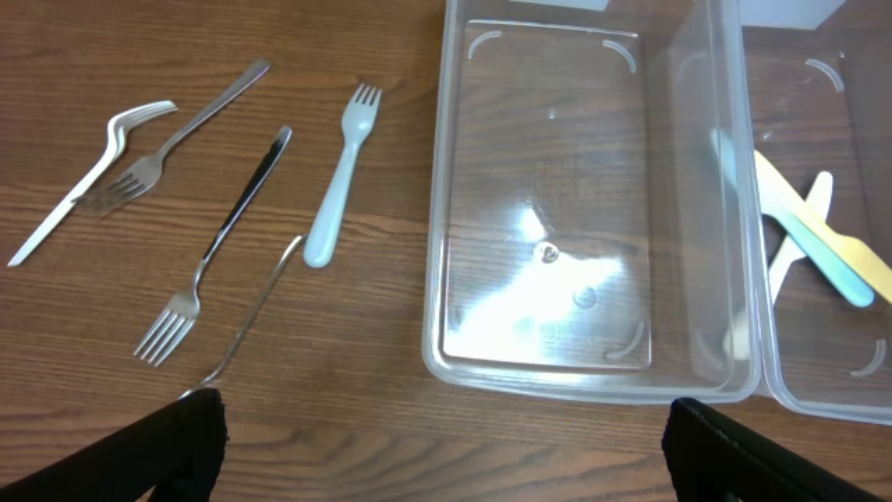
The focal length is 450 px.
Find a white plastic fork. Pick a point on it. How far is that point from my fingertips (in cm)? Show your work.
Where the fingertips would meet: pixel (443, 412), depth ≈ 9.5 cm
White plastic fork: pixel (357, 120), depth ≈ 36.8 cm
Forward = object depth - fingertip depth = 36.8 - 9.5 = 27.3 cm
Right of the fingertips ≈ -7.3 cm
Down from the fingertips ≈ -14.1 cm
Total distance = √(forward² + right² + down²) = √(27.3² + (-7.3)² + (-14.1)²) = 31.6 cm
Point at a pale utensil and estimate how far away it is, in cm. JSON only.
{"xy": [128, 119], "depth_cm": 36.0}
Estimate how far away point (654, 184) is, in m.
0.37
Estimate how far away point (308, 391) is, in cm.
32.5
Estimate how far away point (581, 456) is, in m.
0.32
